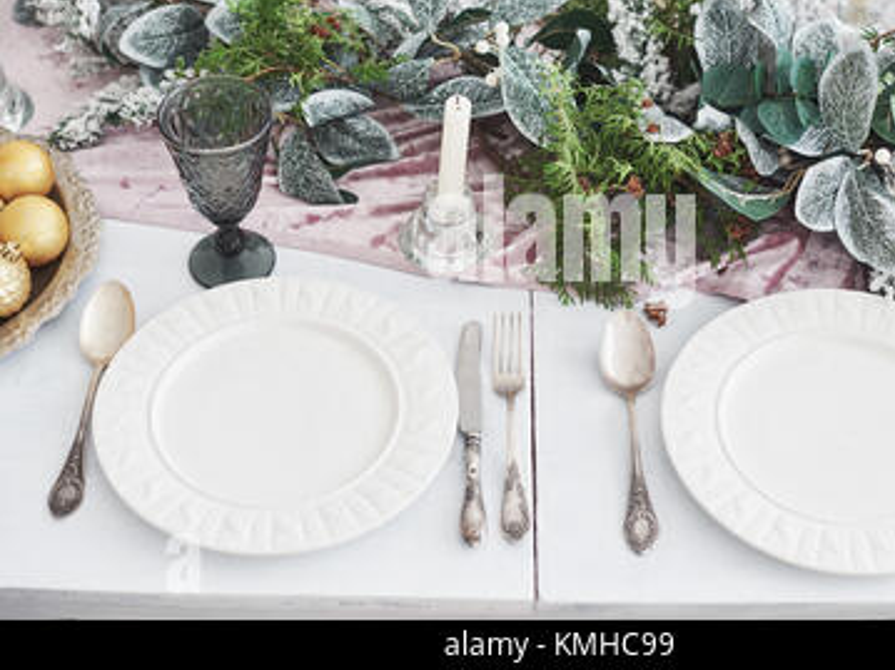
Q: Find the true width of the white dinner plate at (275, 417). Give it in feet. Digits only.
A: 1
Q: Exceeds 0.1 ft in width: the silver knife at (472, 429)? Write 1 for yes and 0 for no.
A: 0
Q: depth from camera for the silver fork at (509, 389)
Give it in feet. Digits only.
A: 4
